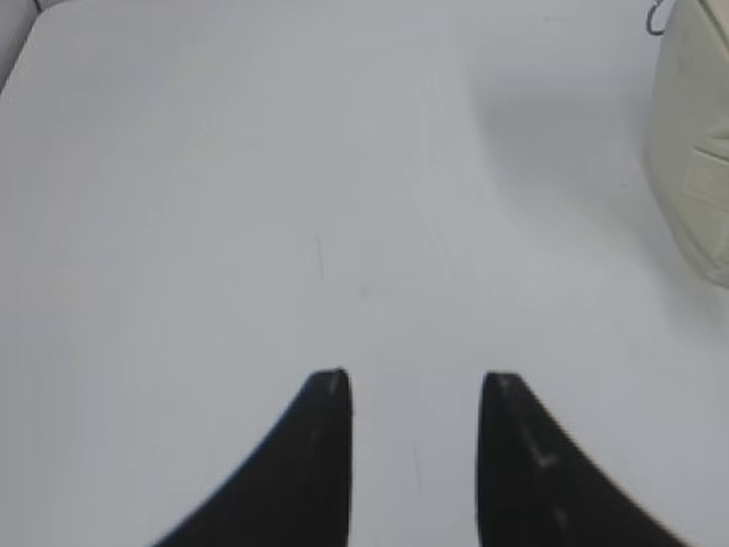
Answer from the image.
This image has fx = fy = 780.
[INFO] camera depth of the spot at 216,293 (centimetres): 47.4
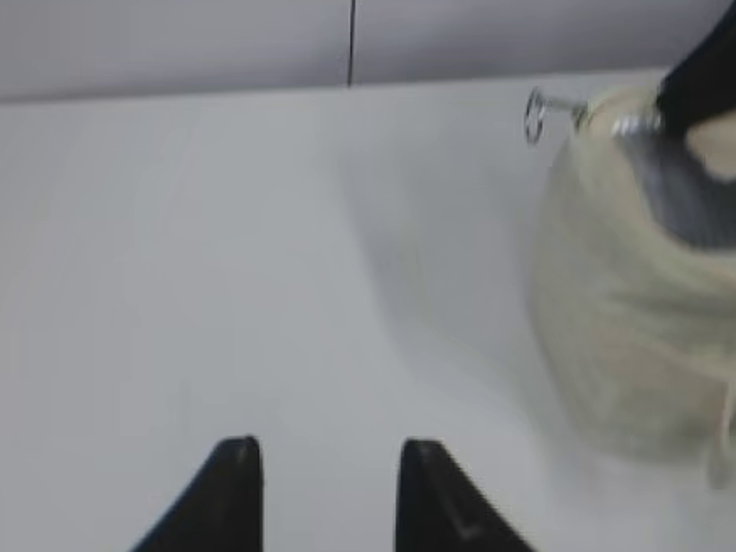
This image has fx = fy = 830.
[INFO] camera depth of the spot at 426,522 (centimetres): 9.5
